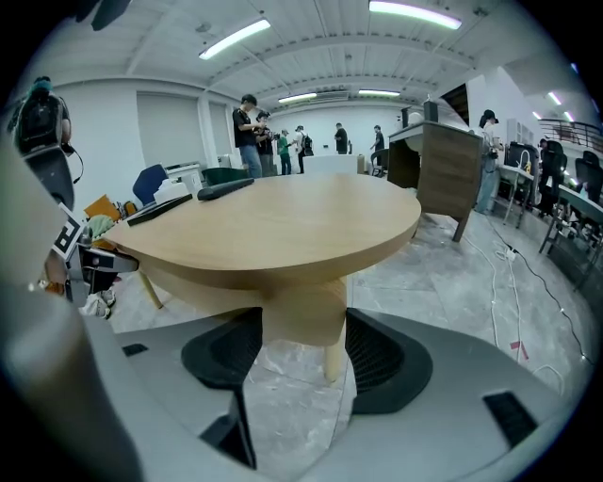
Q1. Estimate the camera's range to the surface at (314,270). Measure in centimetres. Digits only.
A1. 6.8

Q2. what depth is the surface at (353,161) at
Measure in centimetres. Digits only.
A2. 164.4

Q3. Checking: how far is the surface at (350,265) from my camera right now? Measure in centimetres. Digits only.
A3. 7.2

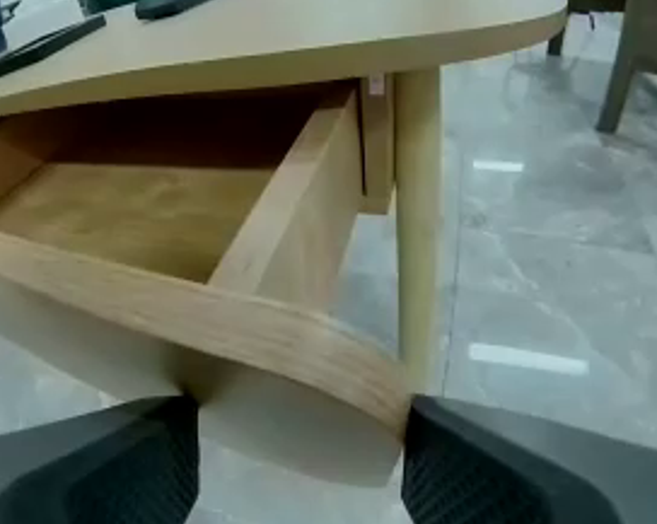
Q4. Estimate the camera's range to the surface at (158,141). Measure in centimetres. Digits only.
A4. 25.7

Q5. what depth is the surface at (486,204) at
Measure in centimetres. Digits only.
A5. 73.5

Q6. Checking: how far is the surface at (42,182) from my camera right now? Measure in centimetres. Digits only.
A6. 23.6

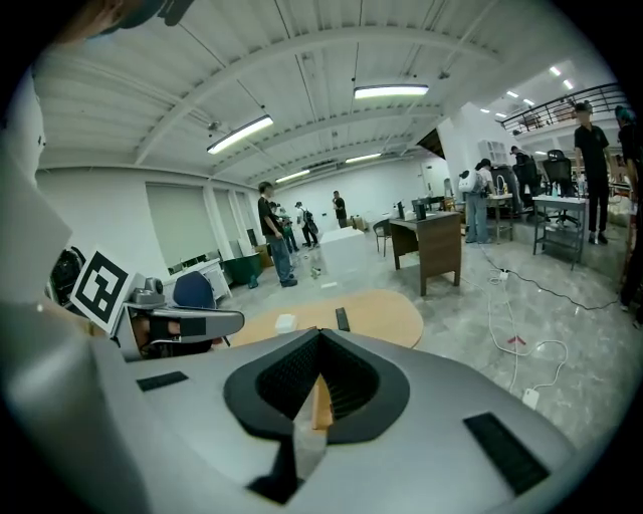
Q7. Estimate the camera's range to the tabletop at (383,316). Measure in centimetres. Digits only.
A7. 66.5

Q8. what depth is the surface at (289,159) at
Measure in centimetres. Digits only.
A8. 409.8

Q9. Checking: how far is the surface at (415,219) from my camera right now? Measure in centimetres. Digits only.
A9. 121.1

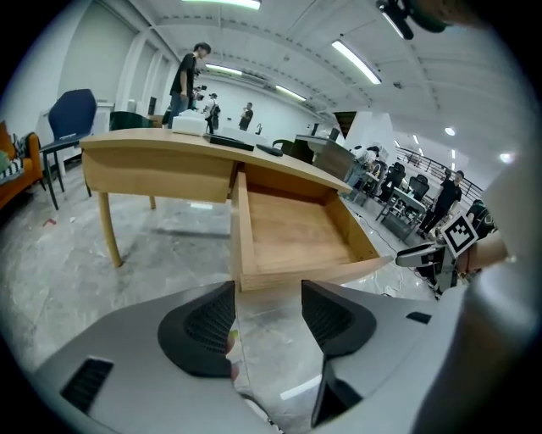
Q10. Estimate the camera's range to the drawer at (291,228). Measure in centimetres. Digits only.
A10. 30.0

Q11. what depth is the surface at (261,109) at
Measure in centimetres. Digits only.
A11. 424.3

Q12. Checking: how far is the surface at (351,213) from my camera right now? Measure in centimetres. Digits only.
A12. 35.4

